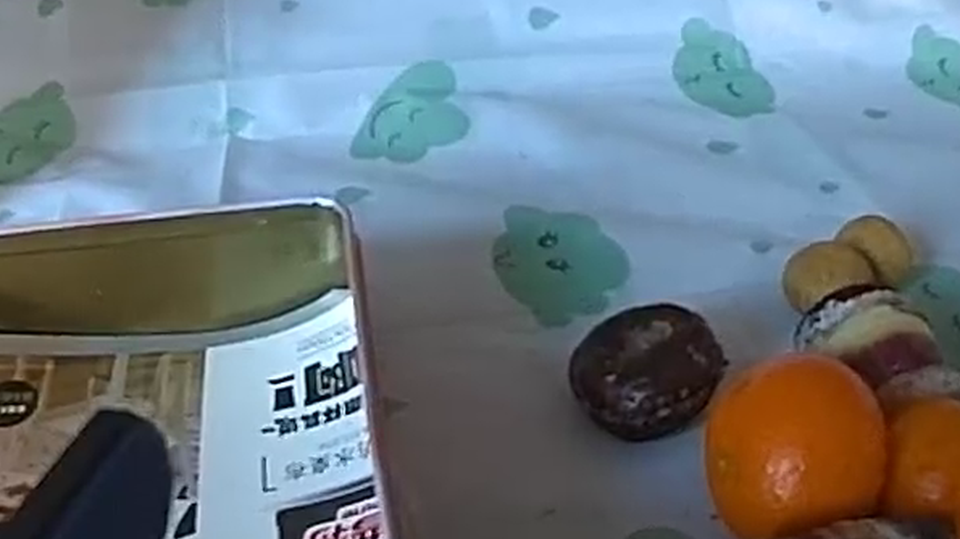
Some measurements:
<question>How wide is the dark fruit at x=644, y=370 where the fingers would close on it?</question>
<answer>3.9 cm</answer>
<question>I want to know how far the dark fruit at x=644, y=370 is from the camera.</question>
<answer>Maybe 24.9 cm.</answer>
